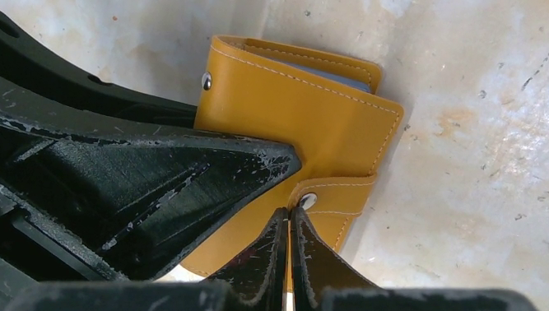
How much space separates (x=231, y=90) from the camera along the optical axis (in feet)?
0.433

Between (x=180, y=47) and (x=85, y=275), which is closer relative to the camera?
(x=85, y=275)

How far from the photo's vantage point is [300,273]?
0.266 feet

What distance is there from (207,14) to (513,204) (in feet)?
0.526

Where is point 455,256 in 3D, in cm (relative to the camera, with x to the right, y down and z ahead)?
(8.5, 4.7, 15.9)

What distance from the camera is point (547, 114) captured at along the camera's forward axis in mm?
127

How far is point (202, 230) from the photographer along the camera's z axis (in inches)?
5.47

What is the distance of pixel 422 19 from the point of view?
5.30 inches

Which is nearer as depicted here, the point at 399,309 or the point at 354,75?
the point at 399,309

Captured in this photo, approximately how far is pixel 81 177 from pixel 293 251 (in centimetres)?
7.6

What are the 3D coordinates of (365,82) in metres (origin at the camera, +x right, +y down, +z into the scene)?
(0.039, -0.031, 0.148)

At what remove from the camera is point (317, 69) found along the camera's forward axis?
0.485ft

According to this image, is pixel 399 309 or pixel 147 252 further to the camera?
pixel 147 252

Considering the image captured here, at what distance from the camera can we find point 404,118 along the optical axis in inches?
5.88

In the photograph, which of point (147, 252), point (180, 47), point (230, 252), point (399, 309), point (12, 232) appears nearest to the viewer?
point (399, 309)

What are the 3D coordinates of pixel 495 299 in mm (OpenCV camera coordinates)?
(21, 13, 31)

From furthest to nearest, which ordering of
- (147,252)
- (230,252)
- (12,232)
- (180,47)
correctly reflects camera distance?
(180,47)
(230,252)
(147,252)
(12,232)

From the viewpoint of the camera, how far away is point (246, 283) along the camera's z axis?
0.244 feet

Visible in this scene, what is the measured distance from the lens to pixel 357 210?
16.1cm

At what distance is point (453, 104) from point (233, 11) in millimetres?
105

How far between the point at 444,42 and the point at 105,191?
136 millimetres

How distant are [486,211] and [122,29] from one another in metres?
0.200
